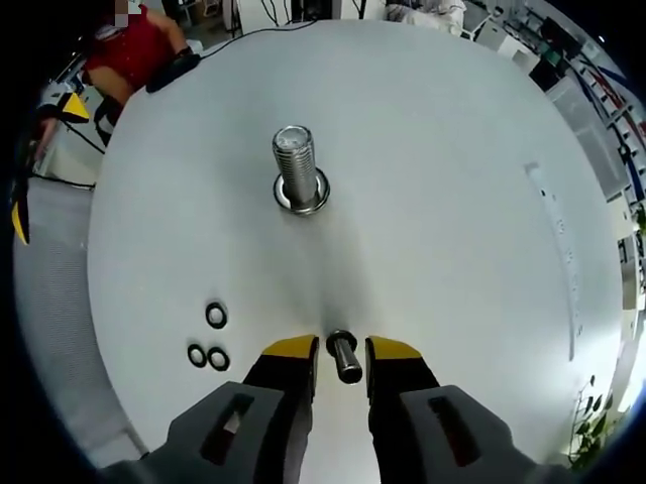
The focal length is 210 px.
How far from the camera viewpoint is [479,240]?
0.150 meters

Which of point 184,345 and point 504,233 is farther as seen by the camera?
point 504,233

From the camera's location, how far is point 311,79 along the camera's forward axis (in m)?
0.188

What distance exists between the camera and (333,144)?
0.165 meters

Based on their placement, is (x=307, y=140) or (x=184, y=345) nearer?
(x=307, y=140)

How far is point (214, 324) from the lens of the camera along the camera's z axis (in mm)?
131

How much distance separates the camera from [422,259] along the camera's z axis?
0.476ft

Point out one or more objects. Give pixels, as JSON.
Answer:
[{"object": "small bolt", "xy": [343, 355]}]

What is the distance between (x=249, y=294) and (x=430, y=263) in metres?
0.130

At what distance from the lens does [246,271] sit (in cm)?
14.0

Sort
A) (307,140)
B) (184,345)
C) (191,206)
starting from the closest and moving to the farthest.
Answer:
(307,140), (184,345), (191,206)

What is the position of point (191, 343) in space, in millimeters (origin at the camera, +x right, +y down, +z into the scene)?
(-107, 74, 126)

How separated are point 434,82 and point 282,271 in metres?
0.300

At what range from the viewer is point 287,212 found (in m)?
0.150

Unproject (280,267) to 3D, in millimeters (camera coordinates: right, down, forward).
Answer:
(-34, 14, 142)

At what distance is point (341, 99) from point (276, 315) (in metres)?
0.205

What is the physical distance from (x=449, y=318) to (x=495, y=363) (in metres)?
0.076

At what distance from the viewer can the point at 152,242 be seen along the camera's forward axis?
143 millimetres
